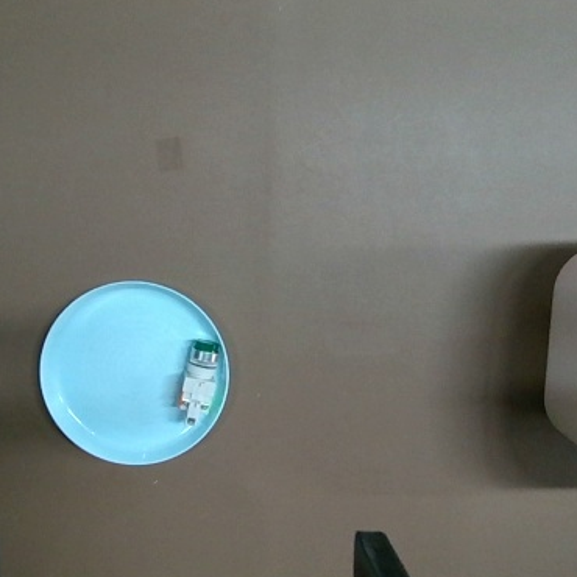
What is the distance that the fingertips are from the blue plate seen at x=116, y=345? Tell me briefly.

It's 17.5 inches.

